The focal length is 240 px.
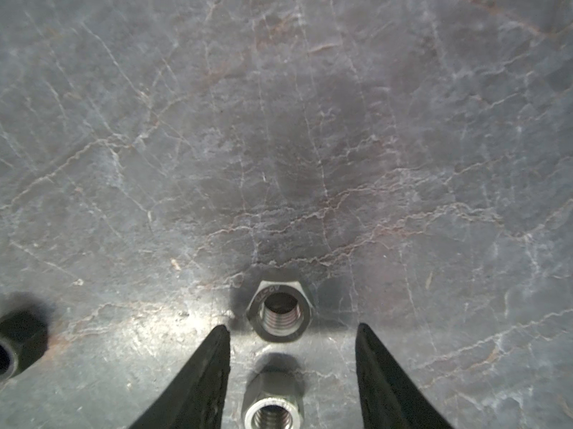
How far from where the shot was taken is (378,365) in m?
0.073

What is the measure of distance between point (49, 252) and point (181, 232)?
0.177 feet

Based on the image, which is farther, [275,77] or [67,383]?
[67,383]

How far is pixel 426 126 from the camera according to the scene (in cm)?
9.0

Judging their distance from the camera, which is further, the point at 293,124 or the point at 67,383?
the point at 67,383

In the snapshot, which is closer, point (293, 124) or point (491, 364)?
point (293, 124)

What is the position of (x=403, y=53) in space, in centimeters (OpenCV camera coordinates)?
(4.3, -5.5, 8.5)

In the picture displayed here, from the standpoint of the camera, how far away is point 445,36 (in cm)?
8.4

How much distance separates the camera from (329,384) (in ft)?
0.369

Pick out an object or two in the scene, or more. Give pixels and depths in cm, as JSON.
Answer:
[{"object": "silver nut", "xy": [273, 405], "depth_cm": 11.2}]

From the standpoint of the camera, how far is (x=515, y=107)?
0.089 m

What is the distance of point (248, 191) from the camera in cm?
9.5

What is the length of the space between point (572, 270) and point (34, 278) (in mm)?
227

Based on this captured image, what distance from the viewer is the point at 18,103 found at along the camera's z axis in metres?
0.089

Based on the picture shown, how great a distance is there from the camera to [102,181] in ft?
0.310

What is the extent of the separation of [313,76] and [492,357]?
14.0 centimetres

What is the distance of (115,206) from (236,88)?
0.064 m

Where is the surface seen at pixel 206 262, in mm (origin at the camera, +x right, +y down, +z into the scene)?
(-33, 18, 101)
